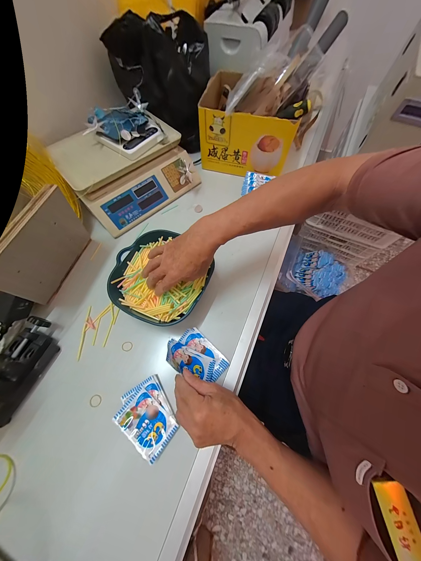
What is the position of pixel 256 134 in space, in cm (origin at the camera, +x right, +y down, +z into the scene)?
(12.5, -39.5, 49.4)

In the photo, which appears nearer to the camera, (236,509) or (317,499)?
(317,499)

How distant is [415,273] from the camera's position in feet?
0.627

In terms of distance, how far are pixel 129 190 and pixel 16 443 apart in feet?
1.967

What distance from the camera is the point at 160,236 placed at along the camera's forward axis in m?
0.439

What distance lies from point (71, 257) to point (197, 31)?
0.639 meters

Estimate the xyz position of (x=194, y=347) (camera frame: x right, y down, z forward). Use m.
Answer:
(-0.034, 0.145, 0.397)

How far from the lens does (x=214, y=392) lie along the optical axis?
30.0cm

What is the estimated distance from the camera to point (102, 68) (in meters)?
0.644

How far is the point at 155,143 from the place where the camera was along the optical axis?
525 millimetres

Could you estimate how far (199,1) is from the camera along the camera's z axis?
21.15 inches

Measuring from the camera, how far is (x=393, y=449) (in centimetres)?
15.3

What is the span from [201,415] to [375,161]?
1.347 ft

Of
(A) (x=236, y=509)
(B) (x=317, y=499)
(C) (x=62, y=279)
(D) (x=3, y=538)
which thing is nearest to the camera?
(B) (x=317, y=499)

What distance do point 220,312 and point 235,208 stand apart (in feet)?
0.777

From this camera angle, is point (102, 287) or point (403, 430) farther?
point (102, 287)

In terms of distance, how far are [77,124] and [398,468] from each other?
1.200 metres

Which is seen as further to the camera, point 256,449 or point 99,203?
point 99,203

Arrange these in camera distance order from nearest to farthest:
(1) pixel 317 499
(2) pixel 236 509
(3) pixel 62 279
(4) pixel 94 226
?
(1) pixel 317 499 → (3) pixel 62 279 → (4) pixel 94 226 → (2) pixel 236 509

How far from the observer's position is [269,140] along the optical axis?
1.638ft

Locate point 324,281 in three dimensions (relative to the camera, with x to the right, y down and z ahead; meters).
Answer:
(0.647, 0.004, 1.038)

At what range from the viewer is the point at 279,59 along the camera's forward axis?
39.8 cm

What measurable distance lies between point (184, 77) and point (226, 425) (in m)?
0.790
